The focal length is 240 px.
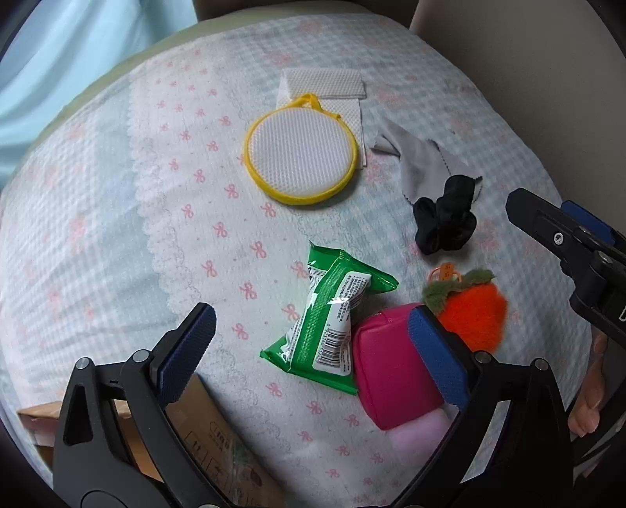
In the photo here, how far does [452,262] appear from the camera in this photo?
0.697ft

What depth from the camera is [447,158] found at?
23.9 cm

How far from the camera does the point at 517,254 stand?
218mm

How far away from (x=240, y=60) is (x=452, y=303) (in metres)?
0.388

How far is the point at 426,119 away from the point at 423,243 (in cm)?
17.4

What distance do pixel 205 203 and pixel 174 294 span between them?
0.092 metres

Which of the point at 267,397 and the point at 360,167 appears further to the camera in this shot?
the point at 360,167

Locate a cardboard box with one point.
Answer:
(219, 441)

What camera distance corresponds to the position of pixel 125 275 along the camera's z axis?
0.189 m

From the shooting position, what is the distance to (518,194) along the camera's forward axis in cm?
8.5

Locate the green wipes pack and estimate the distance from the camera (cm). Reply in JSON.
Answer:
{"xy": [328, 316], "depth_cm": 15.2}

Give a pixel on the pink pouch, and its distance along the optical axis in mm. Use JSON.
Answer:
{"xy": [391, 374], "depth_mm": 152}

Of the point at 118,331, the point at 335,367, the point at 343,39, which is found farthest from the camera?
the point at 343,39

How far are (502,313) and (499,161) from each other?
0.227 meters

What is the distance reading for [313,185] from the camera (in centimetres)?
20.8

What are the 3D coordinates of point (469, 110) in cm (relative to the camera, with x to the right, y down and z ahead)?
(23.8, -19.5, 27.2)

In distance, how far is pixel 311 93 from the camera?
22.3 centimetres

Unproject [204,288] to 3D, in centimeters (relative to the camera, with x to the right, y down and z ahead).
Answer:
(-9.7, 4.5, 19.6)

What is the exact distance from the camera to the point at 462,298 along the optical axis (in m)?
0.161

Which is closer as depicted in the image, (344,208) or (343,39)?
(344,208)
